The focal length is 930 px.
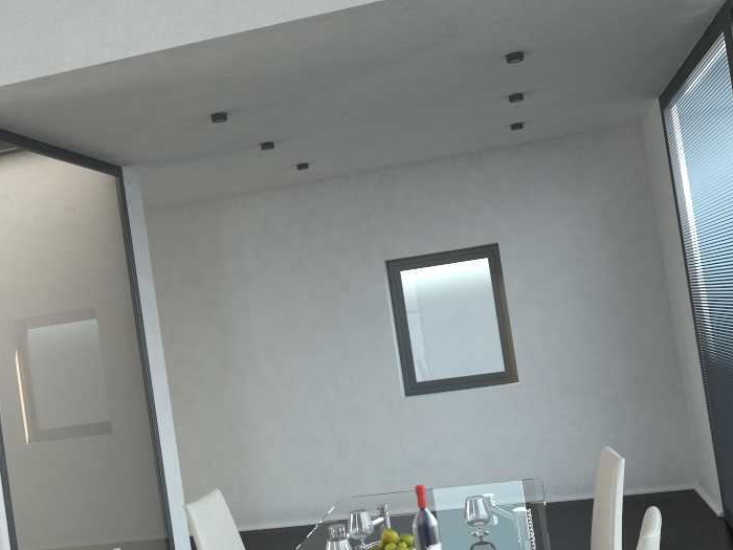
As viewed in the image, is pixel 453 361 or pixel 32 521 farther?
pixel 453 361

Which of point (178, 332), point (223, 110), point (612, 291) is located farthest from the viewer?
point (178, 332)

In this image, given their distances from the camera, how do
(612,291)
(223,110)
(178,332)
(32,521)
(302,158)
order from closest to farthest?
(32,521), (223,110), (302,158), (612,291), (178,332)

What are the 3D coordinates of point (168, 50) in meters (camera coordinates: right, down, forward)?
(-0.77, -0.86, 3.56)

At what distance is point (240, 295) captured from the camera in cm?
751

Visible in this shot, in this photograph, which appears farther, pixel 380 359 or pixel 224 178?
pixel 380 359

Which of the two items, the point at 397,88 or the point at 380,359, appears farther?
the point at 380,359

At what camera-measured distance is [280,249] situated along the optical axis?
7.46m

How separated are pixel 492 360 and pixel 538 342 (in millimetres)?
440

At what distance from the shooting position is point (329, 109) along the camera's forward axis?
498 centimetres

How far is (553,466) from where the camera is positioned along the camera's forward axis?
23.2ft

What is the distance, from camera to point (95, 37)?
358 cm

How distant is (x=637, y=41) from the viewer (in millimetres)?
4606

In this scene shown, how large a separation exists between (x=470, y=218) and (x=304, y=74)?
3.22 metres

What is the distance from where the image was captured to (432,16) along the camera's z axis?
3.69 metres

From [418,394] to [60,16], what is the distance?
15.2 feet

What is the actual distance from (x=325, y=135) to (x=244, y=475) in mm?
3154

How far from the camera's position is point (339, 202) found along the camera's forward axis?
291 inches

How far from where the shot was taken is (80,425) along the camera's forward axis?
4.60 m

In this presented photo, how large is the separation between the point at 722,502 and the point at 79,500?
399 centimetres

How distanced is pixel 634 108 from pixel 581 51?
1.91 meters

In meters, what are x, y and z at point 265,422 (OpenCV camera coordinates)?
(-0.82, 1.20, 7.45)

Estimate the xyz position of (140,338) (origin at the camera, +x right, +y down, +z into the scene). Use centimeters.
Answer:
(-136, 38, 552)
